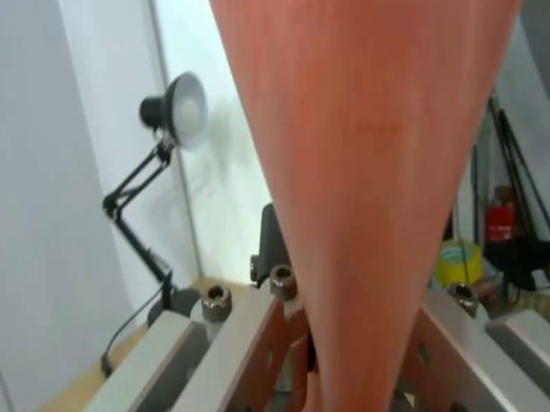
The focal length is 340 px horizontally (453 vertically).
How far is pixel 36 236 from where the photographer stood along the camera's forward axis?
3.431ft

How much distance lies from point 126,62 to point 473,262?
103.6cm

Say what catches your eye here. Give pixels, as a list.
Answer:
- red cup wall [368, 121]

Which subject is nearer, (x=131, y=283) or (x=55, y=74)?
(x=55, y=74)

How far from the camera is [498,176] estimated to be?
240.1cm

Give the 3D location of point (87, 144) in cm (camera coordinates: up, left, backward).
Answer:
(16.0, 64.1, -116.8)

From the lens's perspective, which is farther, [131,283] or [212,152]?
[131,283]

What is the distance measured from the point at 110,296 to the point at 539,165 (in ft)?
8.799

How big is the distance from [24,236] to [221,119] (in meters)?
0.665

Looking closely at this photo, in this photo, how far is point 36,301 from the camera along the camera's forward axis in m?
1.048

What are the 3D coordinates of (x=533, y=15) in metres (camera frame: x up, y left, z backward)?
(0.596, -1.079, -1.355)

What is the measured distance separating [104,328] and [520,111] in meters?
2.653

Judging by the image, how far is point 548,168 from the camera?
224.8 cm

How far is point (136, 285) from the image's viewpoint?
123.8 centimetres

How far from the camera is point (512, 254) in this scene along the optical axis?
1.962 m

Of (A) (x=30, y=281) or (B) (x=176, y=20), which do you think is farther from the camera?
(A) (x=30, y=281)

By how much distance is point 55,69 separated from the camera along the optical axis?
108.5 centimetres

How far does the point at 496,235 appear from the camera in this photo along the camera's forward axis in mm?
2164
